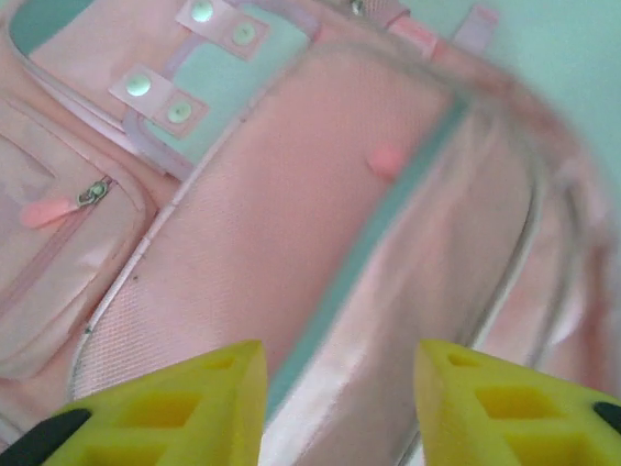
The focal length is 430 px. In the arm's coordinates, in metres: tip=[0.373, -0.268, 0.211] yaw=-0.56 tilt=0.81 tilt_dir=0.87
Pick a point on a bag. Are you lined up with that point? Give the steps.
Bag: at (362, 210)
Where the gripper would land if it went straight down: (299, 360)
Gap right in the picture ≈ 0.031 m
Gap up in the picture ≈ 0.078 m
Picture right, in the arm's axes = (cos(yaw), sin(yaw)) = (cos(-0.56), sin(-0.56)) = (0.847, -0.531)
Picture up, in the arm's axes = (-sin(yaw), cos(yaw)) = (0.531, 0.847)
Move = gap right × picture right + gap up × picture up = 0.031 × (0.847, -0.531) + 0.078 × (0.531, 0.847) = (0.068, 0.050) m
Target = tip + move = (0.373, -0.268) + (0.068, 0.050) = (0.441, -0.218) m
Length of the move = √(0.068² + 0.050²) = 0.084 m
Lined up (within 0.02 m)? 0.084 ≥ 0.02, so no
